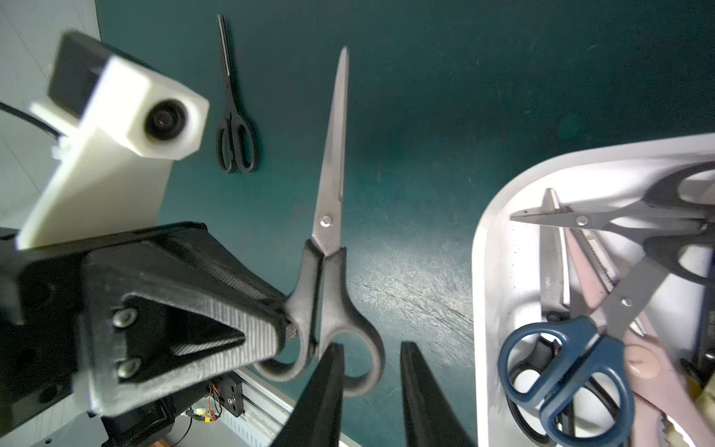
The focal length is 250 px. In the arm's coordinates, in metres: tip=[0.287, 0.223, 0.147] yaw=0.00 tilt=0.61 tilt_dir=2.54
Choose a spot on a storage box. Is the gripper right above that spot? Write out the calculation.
Storage box: at (481, 252)
Going straight down, the gripper lands at: (381, 340)
Gap right in the picture ≈ 0.033 m
Gap up in the picture ≈ 0.030 m
Picture right, in the arm's axes = (cos(yaw), sin(yaw)) = (cos(0.00), sin(0.00)) = (1.000, 0.000)
Picture up, in the arm's axes = (-sin(yaw), cos(yaw)) = (0.000, 1.000)
Move = gap right * picture right + gap up * picture up = 0.033 * (1.000, 0.000) + 0.030 * (0.000, 1.000) = (0.033, 0.030) m
Goal = tip + move = (0.287, 0.223) + (0.033, 0.030) = (0.320, 0.253) m
Length of the move = sqrt(0.033^2 + 0.030^2) = 0.045 m
Lined up (within 0.02 m)? 0.045 >= 0.02, so no
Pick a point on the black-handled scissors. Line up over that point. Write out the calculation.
Black-handled scissors: at (331, 185)
Going straight down, the gripper lands at: (381, 340)
Gap right in the picture ≈ -0.020 m
Gap up in the picture ≈ 0.062 m
Picture right, in the arm's axes = (cos(yaw), sin(yaw)) = (cos(0.00), sin(0.00)) = (1.000, 0.000)
Picture up, in the arm's axes = (-sin(yaw), cos(yaw)) = (0.000, 1.000)
Move = gap right * picture right + gap up * picture up = -0.020 * (1.000, 0.000) + 0.062 * (0.000, 1.000) = (-0.020, 0.062) m
Goal = tip + move = (0.287, 0.223) + (-0.020, 0.062) = (0.267, 0.285) m
Length of the move = sqrt((-0.020)^2 + 0.062^2) = 0.065 m
Lined up before the move (within 0.02 m)? 0.065 >= 0.02, so no
